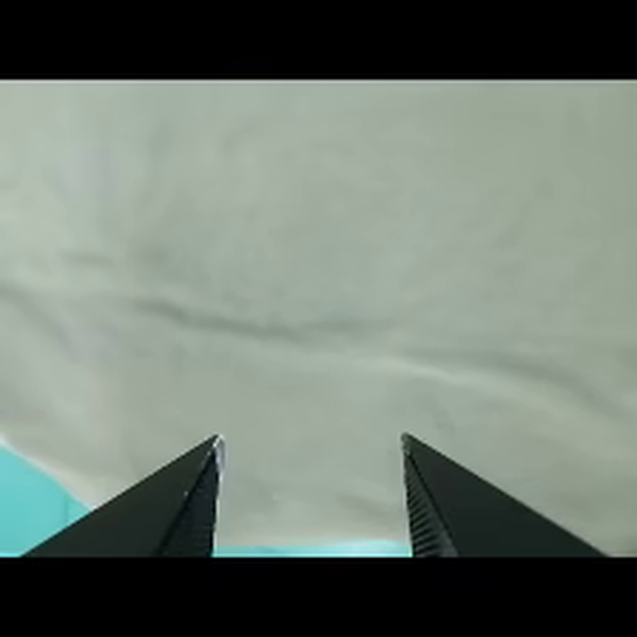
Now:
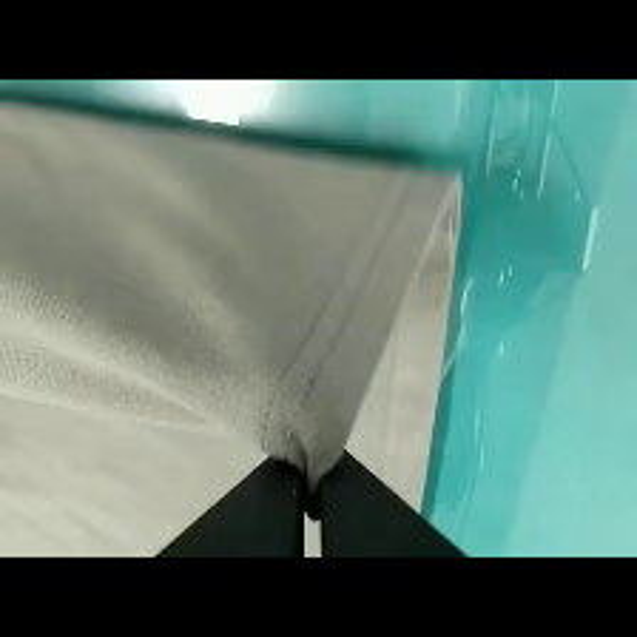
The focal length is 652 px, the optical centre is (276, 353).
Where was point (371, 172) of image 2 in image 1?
out of view
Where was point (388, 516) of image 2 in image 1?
on the gripper
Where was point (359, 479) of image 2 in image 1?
on the gripper
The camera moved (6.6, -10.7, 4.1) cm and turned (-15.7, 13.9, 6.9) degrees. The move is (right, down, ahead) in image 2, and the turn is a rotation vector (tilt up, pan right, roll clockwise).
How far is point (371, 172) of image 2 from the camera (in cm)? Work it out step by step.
Match in image 1: out of view, so can't triangulate
Estimated depth ~ 22.2 cm
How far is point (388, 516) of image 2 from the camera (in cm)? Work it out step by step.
Match in image 1: it moves with the camera, so can't triangulate
Estimated depth ~ 11.8 cm
